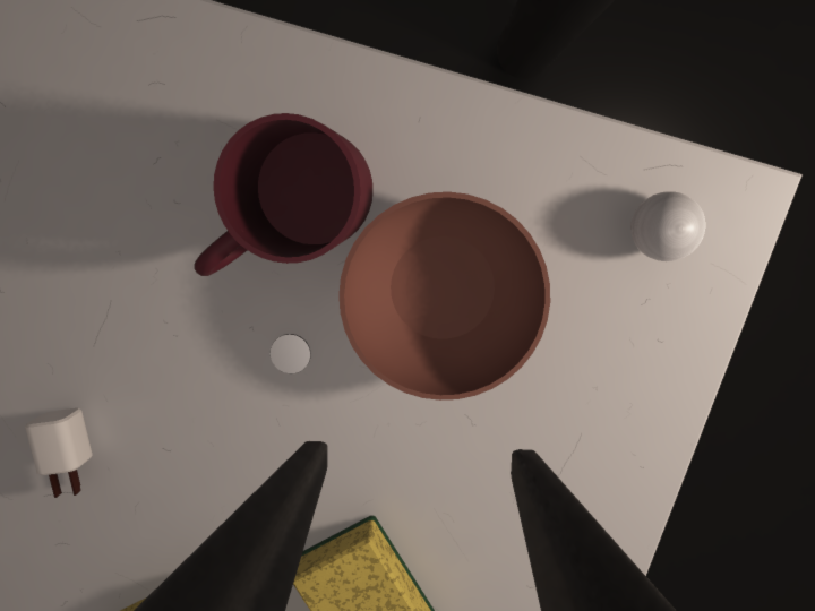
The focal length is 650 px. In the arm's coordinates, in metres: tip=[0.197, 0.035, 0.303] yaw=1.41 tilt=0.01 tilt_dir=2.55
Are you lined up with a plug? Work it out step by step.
Plug: at (59, 446)
Where the gripper would land: (423, 270)
Gap right in the picture ≈ -0.220 m
Gap up in the picture ≈ -0.114 m
Picture right, in the arm's axes = (cos(yaw), sin(yaw)) = (cos(1.41), sin(1.41)) = (0.160, 0.987)
Picture up, in the arm's axes = (-sin(yaw), cos(yaw)) = (-0.987, 0.160)
Move = gap right × picture right + gap up × picture up = -0.220 × (0.160, 0.987) + (-0.114) × (-0.987, 0.160) = (0.077, -0.235) m
New position = tip + move = (0.197, 0.035) + (0.077, -0.235) = (0.274, -0.200) m
Length of the move = √(0.077² + (-0.235)²) = 0.247 m
Lined up (within 0.02 m)? 0.247 ≥ 0.02, so no
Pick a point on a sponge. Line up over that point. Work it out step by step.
Sponge: at (358, 573)
Where the gripper would land: (423, 270)
Gap right in the picture ≈ -0.034 m
Gap up in the picture ≈ -0.186 m
Picture right, in the arm's axes = (cos(yaw), sin(yaw)) = (cos(1.41), sin(1.41)) = (0.160, 0.987)
Picture up, in the arm's axes = (-sin(yaw), cos(yaw)) = (-0.987, 0.160)
Move = gap right × picture right + gap up × picture up = -0.034 × (0.160, 0.987) + (-0.186) × (-0.987, 0.160) = (0.178, -0.063) m
New position = tip + move = (0.197, 0.035) + (0.178, -0.063) = (0.375, -0.028) m
Length of the move = √(0.178² + (-0.063)²) = 0.189 m
Lined up before the move (within 0.02 m)? 0.189 ≥ 0.02, so no
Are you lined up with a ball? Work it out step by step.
Ball: at (668, 226)
Where the gripper would land: (423, 270)
Gap right in the picture ≈ 0.132 m
Gap up in the picture ≈ 0.034 m
Picture right, in the arm's axes = (cos(yaw), sin(yaw)) = (cos(1.41), sin(1.41)) = (0.160, 0.987)
Picture up, in the arm's axes = (-sin(yaw), cos(yaw)) = (-0.987, 0.160)
Move = gap right × picture right + gap up × picture up = 0.132 × (0.160, 0.987) + 0.034 × (-0.987, 0.160) = (-0.012, 0.136) m
New position = tip + move = (0.197, 0.035) + (-0.012, 0.136) = (0.185, 0.171) m
Length of the move = √((-0.012)² + 0.136²) = 0.137 m
Lined up (within 0.02 m)? 0.137 ≥ 0.02, so no
